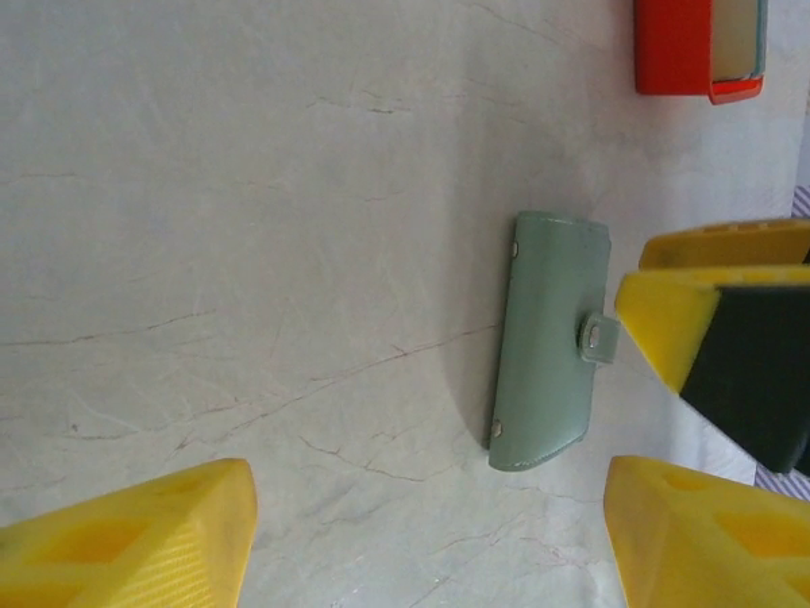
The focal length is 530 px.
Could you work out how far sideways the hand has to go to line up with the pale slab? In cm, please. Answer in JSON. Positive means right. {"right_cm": 16.1}
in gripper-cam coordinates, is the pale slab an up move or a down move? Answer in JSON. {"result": "up"}
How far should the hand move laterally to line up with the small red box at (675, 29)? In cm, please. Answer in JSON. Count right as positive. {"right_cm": 12.3}
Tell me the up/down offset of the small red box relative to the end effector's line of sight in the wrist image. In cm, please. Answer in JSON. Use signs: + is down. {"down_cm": -7.2}
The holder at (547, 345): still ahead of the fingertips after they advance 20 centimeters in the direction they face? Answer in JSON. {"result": false}
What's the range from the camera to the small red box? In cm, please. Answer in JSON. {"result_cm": 25.8}
